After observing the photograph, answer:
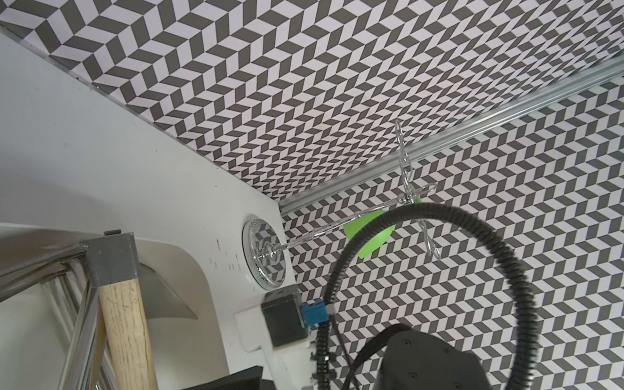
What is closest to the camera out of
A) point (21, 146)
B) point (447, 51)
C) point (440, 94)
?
point (21, 146)

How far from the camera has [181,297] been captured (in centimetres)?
36.3

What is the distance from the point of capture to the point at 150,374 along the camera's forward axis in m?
0.241

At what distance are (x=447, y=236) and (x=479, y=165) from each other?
17.7 cm

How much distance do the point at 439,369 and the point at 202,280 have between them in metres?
0.267

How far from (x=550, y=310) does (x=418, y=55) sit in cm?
56.3

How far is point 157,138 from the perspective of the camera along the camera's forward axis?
50.2 cm

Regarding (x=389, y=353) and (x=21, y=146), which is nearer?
(x=389, y=353)

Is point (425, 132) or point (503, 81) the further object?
point (425, 132)

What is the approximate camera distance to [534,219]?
73.9 cm

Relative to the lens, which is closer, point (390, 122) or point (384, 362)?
point (384, 362)

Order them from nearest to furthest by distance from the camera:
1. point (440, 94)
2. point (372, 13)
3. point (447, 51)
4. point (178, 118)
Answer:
point (372, 13) < point (178, 118) < point (447, 51) < point (440, 94)

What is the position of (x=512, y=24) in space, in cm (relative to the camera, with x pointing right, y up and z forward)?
(32.1, 25.4, 56.8)

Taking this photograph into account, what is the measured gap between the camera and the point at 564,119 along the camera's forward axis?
0.767m

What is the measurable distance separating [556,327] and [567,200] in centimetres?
25.6

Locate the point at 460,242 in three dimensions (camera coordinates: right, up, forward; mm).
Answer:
(359, -114, 796)

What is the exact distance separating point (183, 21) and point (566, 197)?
0.804m

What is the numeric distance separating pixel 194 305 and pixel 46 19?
0.333m

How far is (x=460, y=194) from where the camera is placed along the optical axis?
81.1 cm

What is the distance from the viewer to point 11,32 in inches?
13.14

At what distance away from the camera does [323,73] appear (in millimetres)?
543

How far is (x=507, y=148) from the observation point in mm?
797

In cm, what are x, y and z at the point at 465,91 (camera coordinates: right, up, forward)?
(31.7, 19.8, 71.1)
